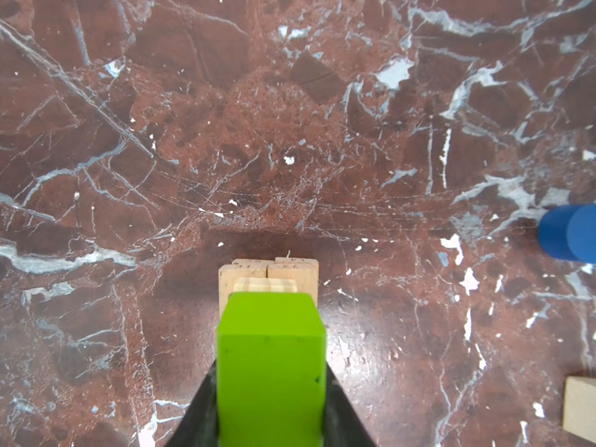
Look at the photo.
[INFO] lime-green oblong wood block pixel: (271, 367)
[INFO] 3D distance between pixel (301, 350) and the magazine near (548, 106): not in frame
